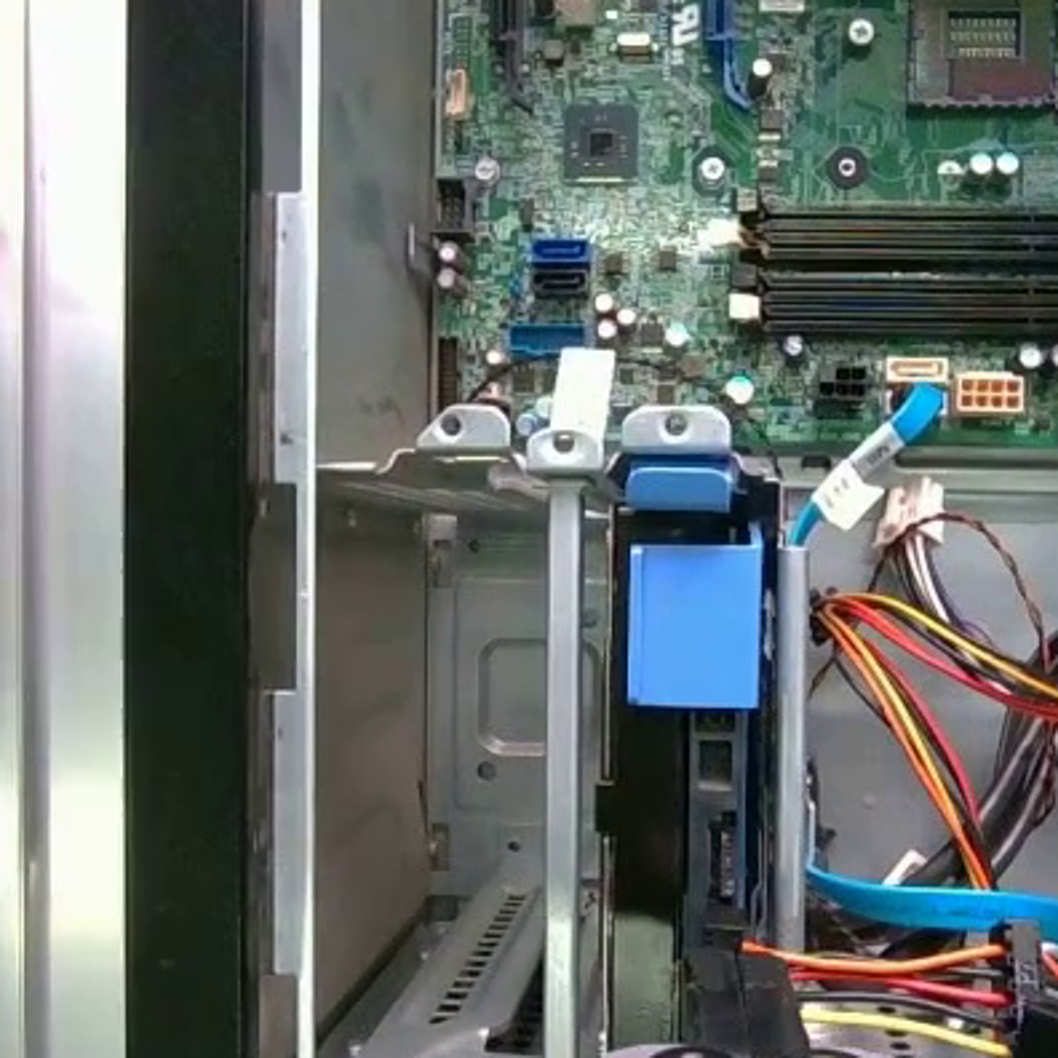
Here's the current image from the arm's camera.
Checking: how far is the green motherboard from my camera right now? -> 0.306 m
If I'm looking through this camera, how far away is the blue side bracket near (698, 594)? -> 0.169 m
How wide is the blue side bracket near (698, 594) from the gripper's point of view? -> 0.021 m
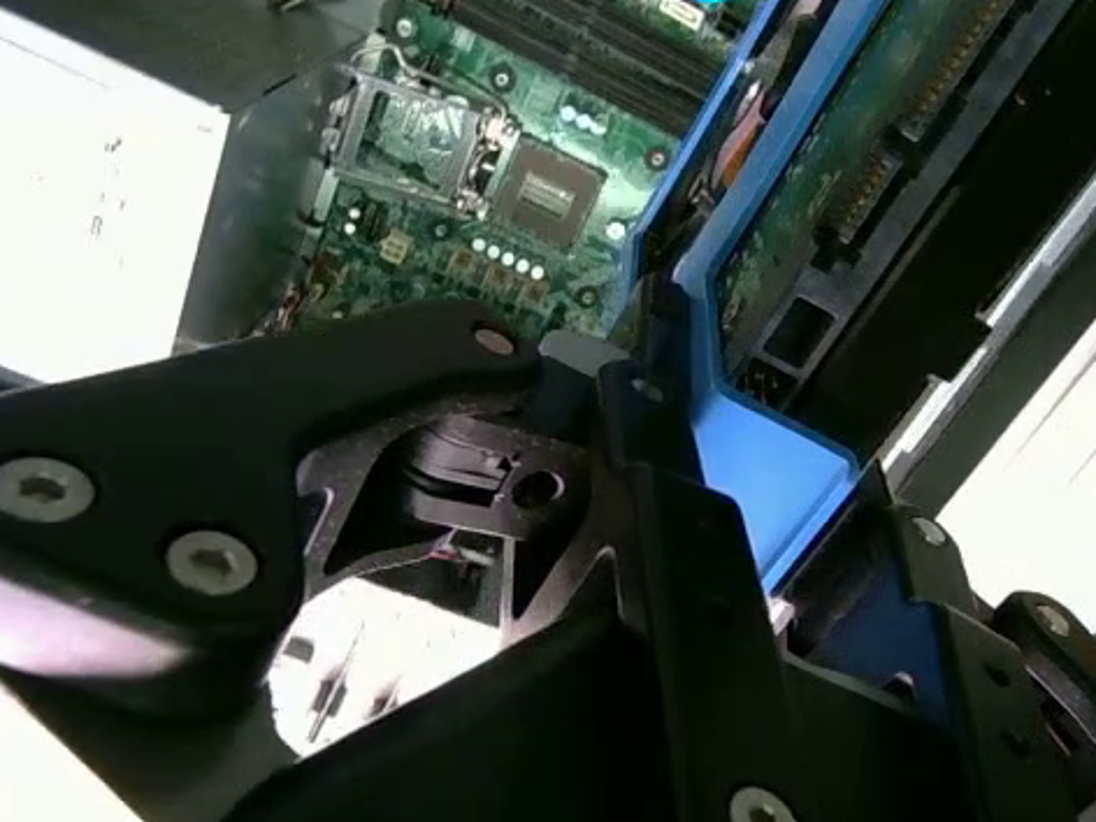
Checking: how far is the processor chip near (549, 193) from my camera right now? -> 0.416 m
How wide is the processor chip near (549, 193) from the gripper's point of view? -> 0.040 m
